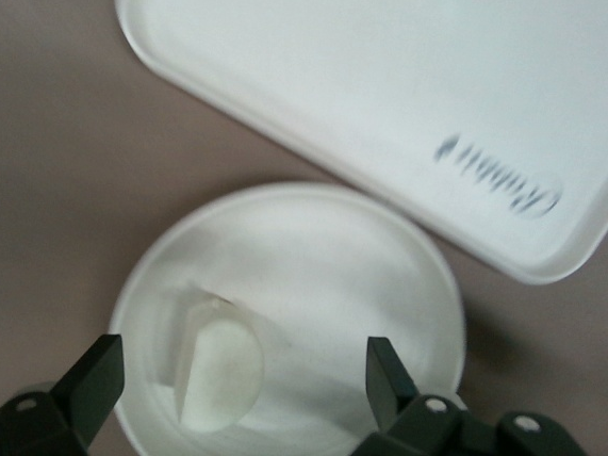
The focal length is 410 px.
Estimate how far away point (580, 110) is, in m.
0.23
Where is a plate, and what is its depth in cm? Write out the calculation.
Pixel: (352, 265)
Endpoints: (111, 319), (463, 319)
Apparent size = 463 - 111 = 352 px
Physical size ~ 19.2 cm
Depth = focal length * physical size / apparent size = 410 * 19.2 / 352 = 22.4 cm
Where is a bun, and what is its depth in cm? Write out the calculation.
Pixel: (219, 363)
Endpoints: (206, 432), (233, 304)
Apparent size = sqrt((233 - 206)**2 + (432 - 304)**2) = 131 px
Physical size ~ 6.8 cm
Depth = focal length * physical size / apparent size = 410 * 6.8 / 131 = 21.3 cm
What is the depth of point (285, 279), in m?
0.23
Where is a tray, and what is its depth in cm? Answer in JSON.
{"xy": [352, 63], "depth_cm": 21.2}
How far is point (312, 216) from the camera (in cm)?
22.3
